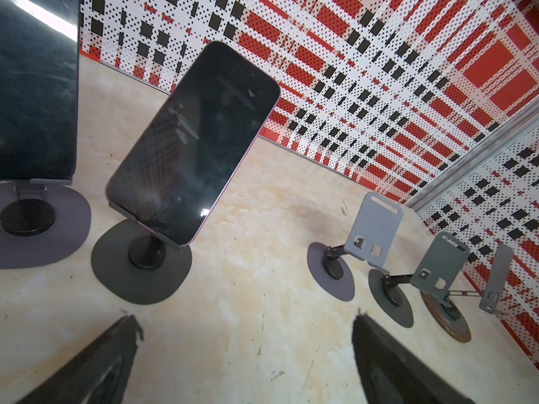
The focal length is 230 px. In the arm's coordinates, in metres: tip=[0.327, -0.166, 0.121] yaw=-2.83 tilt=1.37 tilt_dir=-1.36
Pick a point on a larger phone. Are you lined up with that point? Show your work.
Larger phone: pixel (166, 184)
Where the gripper would land, going straight down: (168, 399)
Error right in the picture: about -0.050 m
Error up in the picture: about 0.096 m
Picture right, in the arm's axes = (cos(yaw), sin(yaw)) = (cos(-2.83), sin(-2.83)) = (-0.952, -0.307)
Picture up, in the arm's axes = (-sin(yaw), cos(yaw)) = (0.307, -0.952)
Move = error right * picture right + error up * picture up = -0.050 * (-0.952, -0.307) + 0.096 * (0.307, -0.952) = (0.077, -0.076) m
Target = tip + move = (0.327, -0.166) + (0.077, -0.076) = (0.404, -0.242) m
Distance to move = sqrt(0.077^2 + (-0.076)^2) = 0.108 m
Lined up (within 0.02 m)? 0.108 >= 0.02, so no
